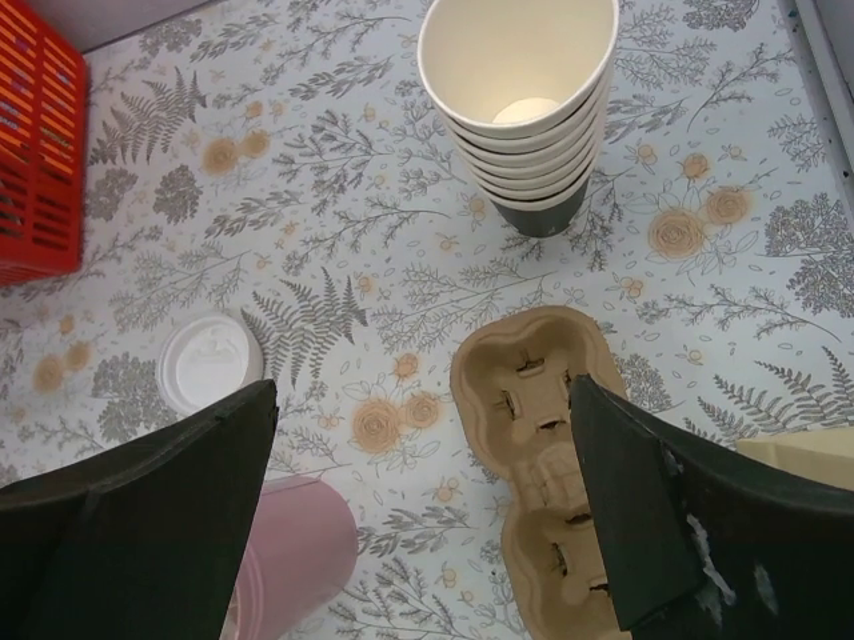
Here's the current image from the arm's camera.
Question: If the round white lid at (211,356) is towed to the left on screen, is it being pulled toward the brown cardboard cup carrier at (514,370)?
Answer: no

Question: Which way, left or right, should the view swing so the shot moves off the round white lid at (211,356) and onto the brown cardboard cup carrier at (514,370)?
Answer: right

